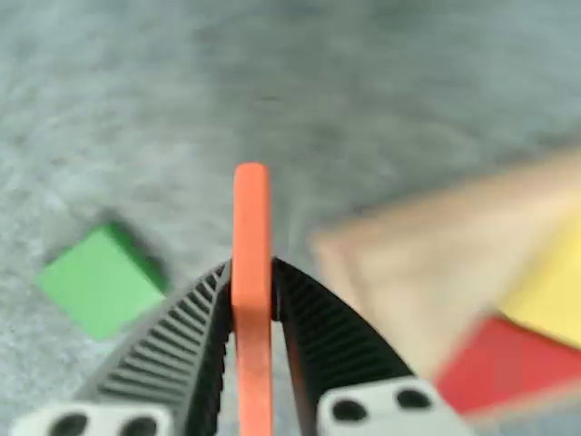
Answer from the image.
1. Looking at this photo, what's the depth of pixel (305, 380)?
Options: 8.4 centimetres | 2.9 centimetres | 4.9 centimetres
8.4 centimetres
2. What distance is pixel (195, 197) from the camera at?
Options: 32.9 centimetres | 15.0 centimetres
15.0 centimetres
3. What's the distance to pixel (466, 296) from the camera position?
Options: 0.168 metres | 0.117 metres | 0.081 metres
0.168 metres
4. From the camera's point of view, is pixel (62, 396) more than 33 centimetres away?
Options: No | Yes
No
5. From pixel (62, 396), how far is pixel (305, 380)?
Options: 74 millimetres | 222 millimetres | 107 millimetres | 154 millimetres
154 millimetres
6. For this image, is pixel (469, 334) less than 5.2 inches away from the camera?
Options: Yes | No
No
